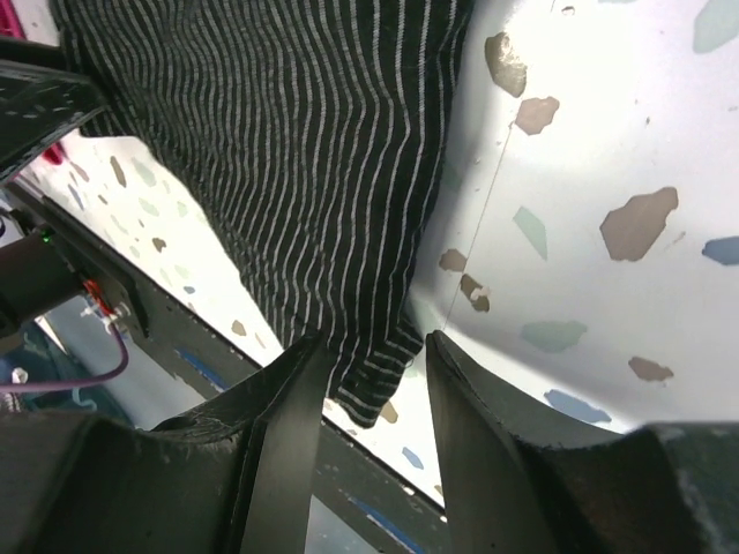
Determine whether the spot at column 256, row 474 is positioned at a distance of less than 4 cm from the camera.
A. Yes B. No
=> B
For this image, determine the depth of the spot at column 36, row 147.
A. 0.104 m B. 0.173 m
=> B
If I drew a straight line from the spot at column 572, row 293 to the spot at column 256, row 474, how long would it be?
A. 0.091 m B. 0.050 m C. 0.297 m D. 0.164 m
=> A
